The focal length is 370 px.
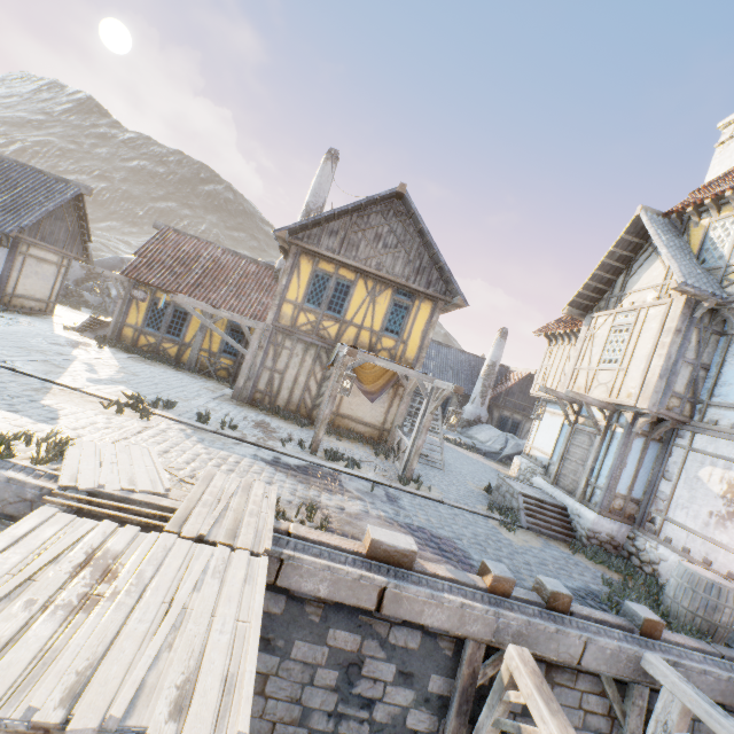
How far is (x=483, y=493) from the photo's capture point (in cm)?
1205

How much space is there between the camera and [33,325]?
45.9 ft

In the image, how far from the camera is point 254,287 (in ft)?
55.7

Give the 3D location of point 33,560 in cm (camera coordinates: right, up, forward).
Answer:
(-288, -167, 317)

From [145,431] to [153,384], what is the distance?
4.49m

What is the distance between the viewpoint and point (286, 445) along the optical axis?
9.81 m

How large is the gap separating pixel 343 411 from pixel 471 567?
784cm

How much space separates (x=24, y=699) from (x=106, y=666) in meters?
0.42

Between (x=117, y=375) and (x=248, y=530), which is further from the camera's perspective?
(x=117, y=375)

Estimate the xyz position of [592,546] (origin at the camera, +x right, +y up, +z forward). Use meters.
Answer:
(5.87, -4.67, 9.55)

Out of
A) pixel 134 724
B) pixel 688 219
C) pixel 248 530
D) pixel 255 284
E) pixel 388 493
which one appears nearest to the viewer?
pixel 134 724

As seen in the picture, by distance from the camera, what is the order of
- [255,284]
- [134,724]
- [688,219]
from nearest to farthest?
[134,724], [688,219], [255,284]

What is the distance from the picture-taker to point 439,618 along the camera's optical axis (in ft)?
16.7

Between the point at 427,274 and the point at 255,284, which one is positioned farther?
the point at 255,284

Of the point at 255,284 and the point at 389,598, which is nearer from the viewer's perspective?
the point at 389,598

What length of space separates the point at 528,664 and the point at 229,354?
14.6 meters

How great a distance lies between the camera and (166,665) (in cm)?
265

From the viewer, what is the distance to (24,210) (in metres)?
14.6

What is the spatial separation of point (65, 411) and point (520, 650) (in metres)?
8.53

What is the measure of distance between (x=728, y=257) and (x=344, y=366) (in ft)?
32.3

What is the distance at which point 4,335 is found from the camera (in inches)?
434

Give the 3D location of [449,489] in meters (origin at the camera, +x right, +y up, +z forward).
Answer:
(2.49, -3.71, 11.13)

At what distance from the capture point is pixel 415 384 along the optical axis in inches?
508
